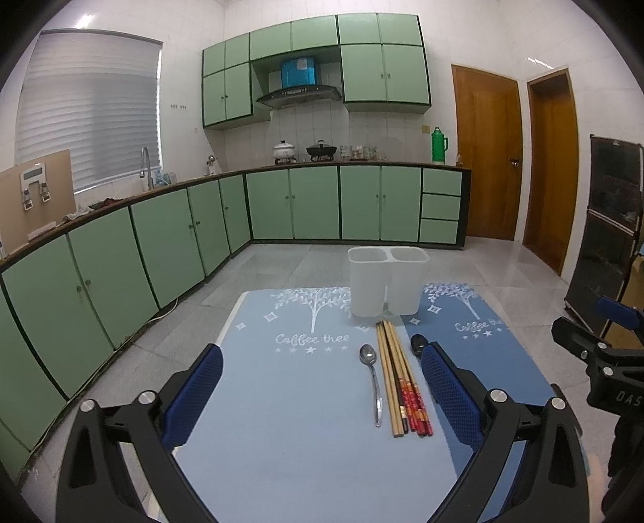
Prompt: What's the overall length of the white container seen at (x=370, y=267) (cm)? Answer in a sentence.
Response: It comes to about 13.9 centimeters.

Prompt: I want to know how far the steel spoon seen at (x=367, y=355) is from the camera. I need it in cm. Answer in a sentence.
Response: It's roughly 38.0 centimeters from the lens.

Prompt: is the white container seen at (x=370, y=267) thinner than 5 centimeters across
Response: No.

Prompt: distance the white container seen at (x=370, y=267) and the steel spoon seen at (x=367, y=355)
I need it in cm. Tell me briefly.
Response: Just about 15.1 centimeters.

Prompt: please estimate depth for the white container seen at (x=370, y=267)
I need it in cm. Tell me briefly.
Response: Looks like 42.9 centimeters.

